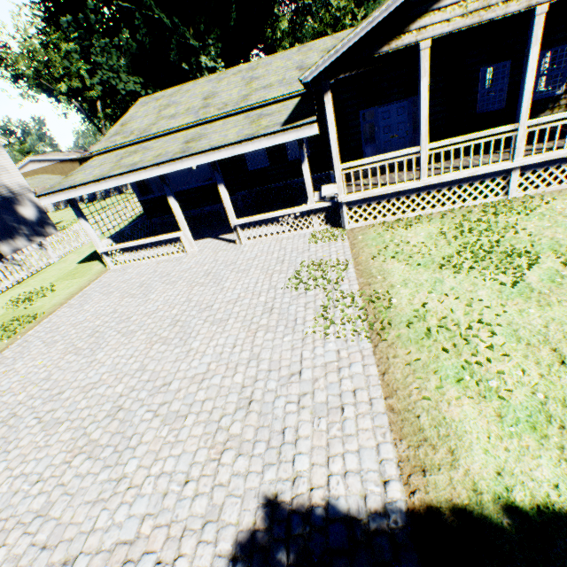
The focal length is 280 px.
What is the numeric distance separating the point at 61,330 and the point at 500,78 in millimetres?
24174

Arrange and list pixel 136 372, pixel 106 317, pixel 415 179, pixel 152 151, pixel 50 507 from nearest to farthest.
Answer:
1. pixel 50 507
2. pixel 136 372
3. pixel 106 317
4. pixel 415 179
5. pixel 152 151

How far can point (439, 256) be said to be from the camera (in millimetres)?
6902

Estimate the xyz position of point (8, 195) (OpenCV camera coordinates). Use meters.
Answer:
(-19.04, -6.10, 19.62)

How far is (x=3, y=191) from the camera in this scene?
19344 mm

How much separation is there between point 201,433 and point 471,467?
352cm

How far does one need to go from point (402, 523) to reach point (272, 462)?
1.57 metres

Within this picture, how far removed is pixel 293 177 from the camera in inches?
544

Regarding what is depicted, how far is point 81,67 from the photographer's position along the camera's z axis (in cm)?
3038

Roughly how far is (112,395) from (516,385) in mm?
6641

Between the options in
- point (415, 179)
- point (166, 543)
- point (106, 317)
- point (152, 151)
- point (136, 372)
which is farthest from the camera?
point (152, 151)

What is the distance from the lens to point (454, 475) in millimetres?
3092

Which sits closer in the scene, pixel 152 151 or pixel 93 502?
pixel 93 502

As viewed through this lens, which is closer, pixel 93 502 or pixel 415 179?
pixel 93 502

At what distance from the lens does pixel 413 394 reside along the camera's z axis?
401 centimetres

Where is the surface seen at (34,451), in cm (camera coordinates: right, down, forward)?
(-418, 282, 475)

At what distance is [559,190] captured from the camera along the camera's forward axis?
8391mm

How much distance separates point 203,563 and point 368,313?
443 centimetres

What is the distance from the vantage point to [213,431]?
426 centimetres

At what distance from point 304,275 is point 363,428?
453 cm

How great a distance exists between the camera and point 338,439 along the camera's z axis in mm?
3715

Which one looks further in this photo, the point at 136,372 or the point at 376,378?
the point at 136,372

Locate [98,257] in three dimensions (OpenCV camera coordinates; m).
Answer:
(-9.39, -1.33, 14.41)
